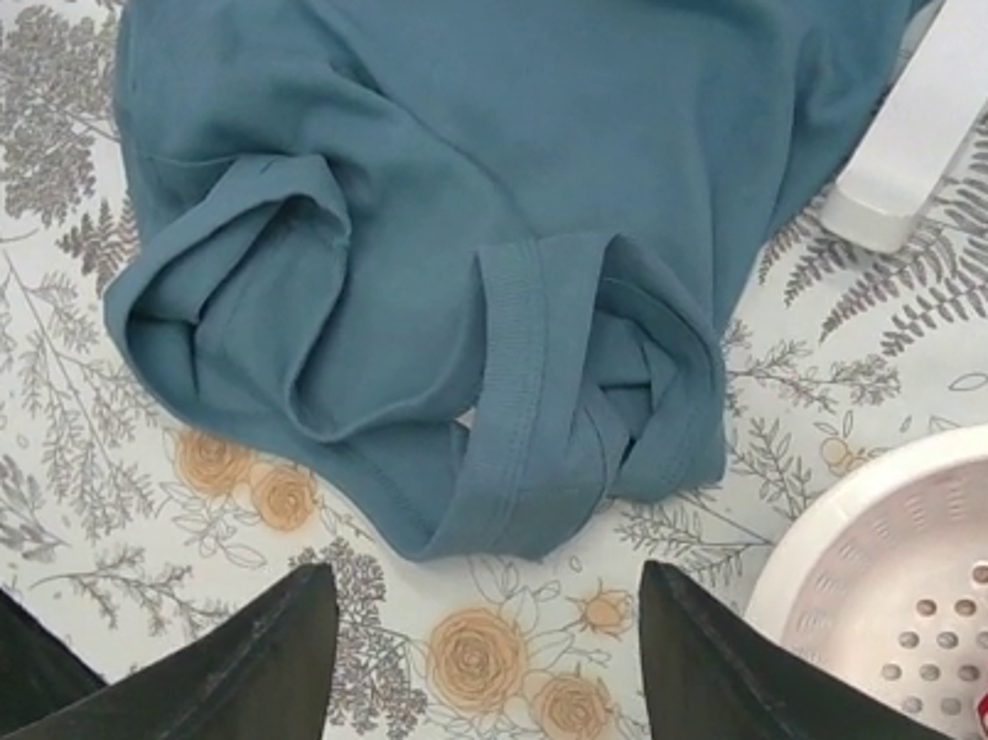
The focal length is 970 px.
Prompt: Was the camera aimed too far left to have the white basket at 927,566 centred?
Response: yes

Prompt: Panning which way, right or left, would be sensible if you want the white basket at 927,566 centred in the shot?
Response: right

